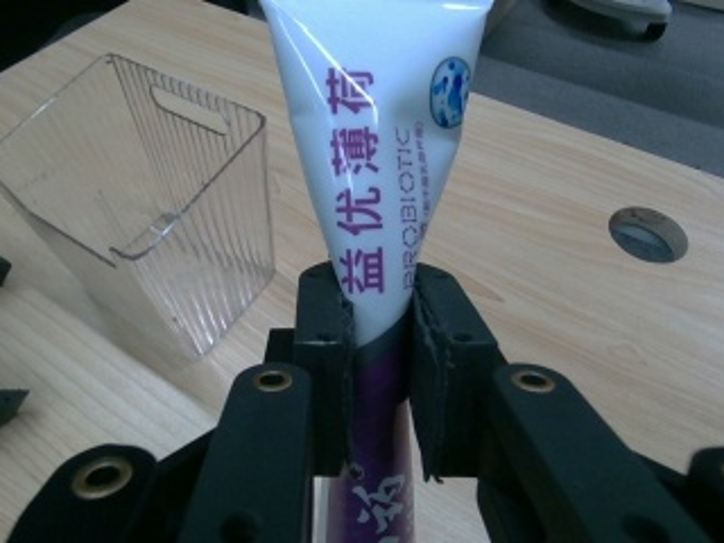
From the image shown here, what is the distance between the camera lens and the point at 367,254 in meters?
0.085

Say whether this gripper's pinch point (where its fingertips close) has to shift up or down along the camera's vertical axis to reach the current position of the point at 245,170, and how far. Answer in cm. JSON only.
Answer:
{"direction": "up", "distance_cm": 5.4}

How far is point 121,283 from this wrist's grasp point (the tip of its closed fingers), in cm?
16.0

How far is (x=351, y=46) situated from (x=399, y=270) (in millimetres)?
37

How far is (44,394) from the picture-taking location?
25.9cm

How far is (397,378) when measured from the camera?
0.308 ft

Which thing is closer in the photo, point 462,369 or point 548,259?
point 462,369

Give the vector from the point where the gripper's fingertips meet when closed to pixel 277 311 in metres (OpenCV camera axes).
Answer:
(-0.053, 0.018, 0.184)

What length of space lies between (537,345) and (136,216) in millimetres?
265

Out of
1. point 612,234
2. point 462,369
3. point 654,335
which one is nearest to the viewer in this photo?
point 462,369

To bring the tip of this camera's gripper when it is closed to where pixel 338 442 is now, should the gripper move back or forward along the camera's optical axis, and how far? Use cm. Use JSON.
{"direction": "back", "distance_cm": 3.4}

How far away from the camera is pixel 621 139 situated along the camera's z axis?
4.393 ft

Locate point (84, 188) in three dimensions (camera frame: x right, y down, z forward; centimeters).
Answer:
(-16.2, -4.8, 27.6)

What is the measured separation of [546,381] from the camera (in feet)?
0.236

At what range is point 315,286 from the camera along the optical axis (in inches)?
3.60

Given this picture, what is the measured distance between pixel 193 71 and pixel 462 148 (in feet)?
0.847

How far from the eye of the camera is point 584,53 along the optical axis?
1.572 metres

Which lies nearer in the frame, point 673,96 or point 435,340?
point 435,340

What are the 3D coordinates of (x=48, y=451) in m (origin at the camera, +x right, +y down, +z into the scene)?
(-0.162, 0.093, 0.242)

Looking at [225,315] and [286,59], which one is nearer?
[286,59]

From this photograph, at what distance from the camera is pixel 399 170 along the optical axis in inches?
3.17

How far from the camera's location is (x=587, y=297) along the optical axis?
0.311 metres

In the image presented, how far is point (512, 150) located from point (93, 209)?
11.95 inches

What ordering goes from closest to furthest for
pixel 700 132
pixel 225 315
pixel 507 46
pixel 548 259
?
pixel 225 315
pixel 548 259
pixel 700 132
pixel 507 46

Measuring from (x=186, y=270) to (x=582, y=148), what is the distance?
321 millimetres

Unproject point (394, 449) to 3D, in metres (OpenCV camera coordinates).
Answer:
(0.006, 0.035, 0.097)

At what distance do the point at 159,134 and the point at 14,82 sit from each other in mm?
271
